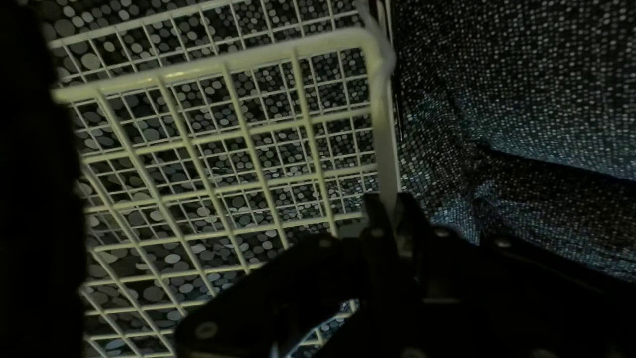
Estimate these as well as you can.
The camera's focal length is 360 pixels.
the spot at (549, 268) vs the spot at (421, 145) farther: the spot at (421, 145)
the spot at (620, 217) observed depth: 590 mm
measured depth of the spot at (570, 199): 622 mm
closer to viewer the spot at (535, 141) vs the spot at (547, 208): the spot at (535, 141)
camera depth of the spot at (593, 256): 643 mm
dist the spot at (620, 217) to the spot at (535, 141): 206 mm
